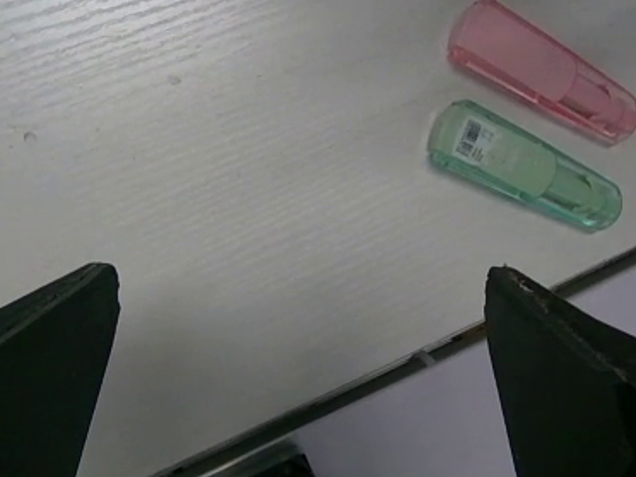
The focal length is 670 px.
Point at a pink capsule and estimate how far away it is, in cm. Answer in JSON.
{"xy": [544, 72], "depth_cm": 25.8}
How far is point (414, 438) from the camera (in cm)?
27.0
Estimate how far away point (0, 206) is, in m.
0.23
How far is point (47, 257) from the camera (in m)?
0.24
